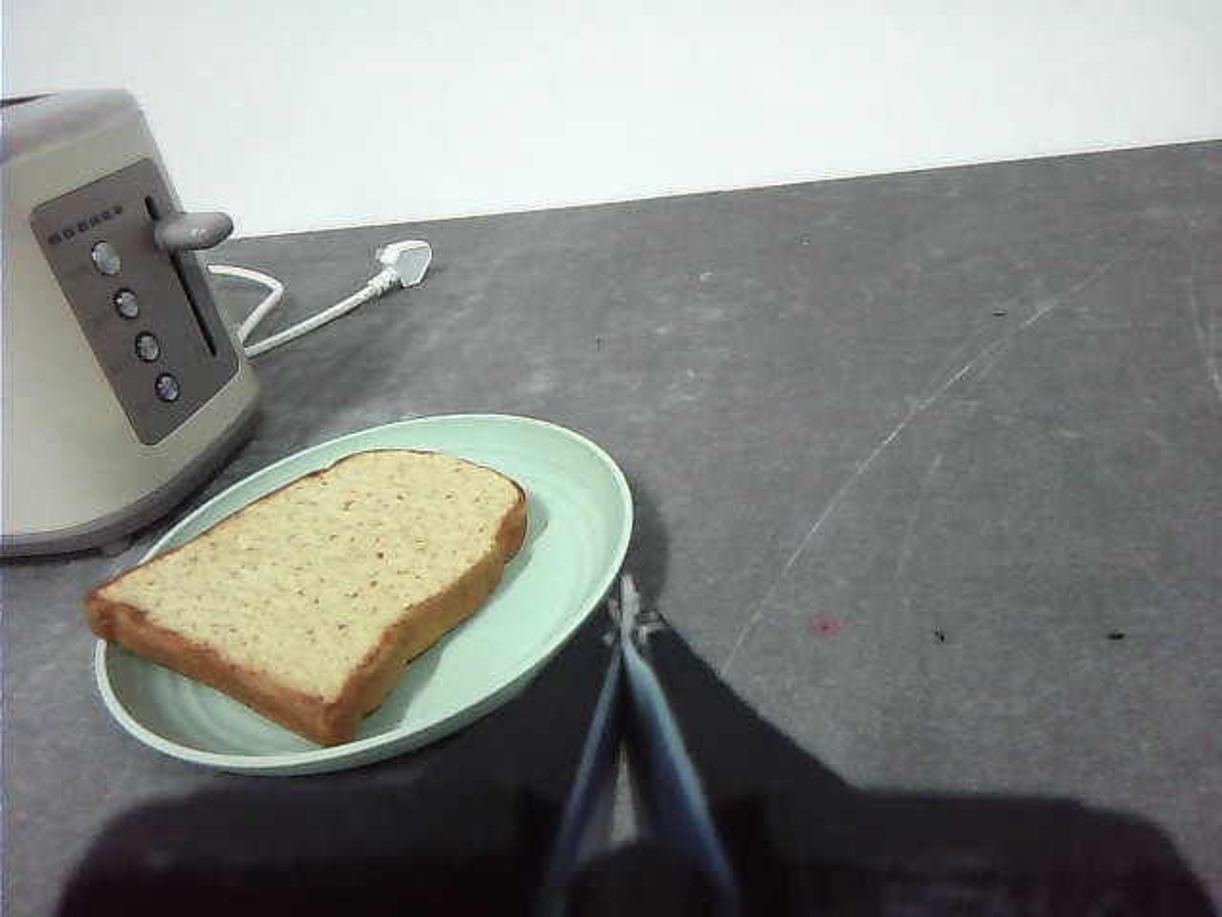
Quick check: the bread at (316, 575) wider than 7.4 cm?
yes
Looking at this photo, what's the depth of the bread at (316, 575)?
314 mm
